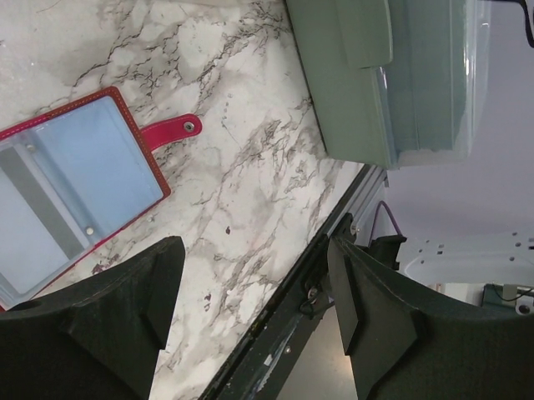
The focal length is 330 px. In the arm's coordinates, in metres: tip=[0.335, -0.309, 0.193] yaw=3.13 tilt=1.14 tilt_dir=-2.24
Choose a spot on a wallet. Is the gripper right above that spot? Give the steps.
Wallet: pixel (80, 174)
Spot straight below the gripper: (89, 219)
Gap right in the image ≈ -0.005 m
Gap up in the image ≈ 0.034 m
Image right, in the arm's axes = (cos(yaw), sin(yaw)) = (cos(3.13), sin(3.13)) = (-1.000, 0.012)
Image up, in the arm's axes = (-sin(yaw), cos(yaw)) = (-0.012, -1.000)
Move = gap right × image right + gap up × image up = -0.005 × (-1.000, 0.012) + 0.034 × (-0.012, -1.000) = (0.005, -0.034) m
Goal = tip + move = (0.335, -0.309) + (0.005, -0.034) = (0.340, -0.343) m
Length of the move = √(0.005² + (-0.034)²) = 0.034 m
Lined up (within 0.02 m)? 0.034 ≥ 0.02, so no
